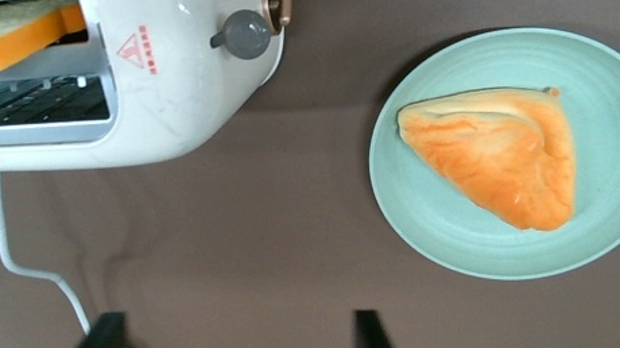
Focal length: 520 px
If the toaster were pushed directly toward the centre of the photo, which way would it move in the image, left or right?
right

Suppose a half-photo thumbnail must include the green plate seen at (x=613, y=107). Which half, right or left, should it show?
right

